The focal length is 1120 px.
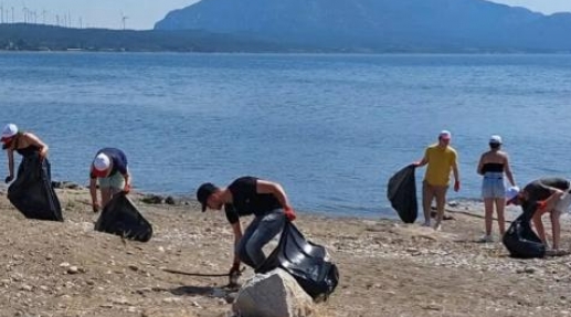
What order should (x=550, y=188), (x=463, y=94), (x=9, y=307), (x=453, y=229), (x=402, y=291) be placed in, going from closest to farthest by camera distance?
1. (x=9, y=307)
2. (x=402, y=291)
3. (x=550, y=188)
4. (x=453, y=229)
5. (x=463, y=94)

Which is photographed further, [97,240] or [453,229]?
[453,229]

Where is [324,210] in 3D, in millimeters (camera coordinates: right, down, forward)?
(850, 1141, 24623)

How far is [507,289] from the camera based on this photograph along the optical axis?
12479 mm

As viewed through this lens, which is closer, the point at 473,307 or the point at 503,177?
the point at 473,307

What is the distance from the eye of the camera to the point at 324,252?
1157cm

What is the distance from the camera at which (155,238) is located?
585 inches

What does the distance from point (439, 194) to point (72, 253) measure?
7.54 m

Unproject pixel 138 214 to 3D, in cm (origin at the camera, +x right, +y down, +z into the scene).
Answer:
(-180, 69, 1378)

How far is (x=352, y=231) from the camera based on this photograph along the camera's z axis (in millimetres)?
18771

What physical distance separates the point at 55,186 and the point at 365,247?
447 inches

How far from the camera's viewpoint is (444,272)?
13648 millimetres

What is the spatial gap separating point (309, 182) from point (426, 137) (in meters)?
14.9

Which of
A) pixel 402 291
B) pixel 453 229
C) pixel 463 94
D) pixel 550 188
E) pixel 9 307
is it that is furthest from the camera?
pixel 463 94

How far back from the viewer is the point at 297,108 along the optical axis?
60.8 metres

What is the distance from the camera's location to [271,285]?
32.2 feet

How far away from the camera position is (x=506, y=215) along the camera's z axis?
69.4 ft

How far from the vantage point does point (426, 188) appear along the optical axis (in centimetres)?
1783

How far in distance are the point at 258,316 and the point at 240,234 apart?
6.33ft

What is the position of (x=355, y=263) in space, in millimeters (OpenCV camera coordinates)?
(859, 1296, 13822)

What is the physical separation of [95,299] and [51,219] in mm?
4217

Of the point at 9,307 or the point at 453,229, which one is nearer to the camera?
the point at 9,307

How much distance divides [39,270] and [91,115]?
42193 millimetres
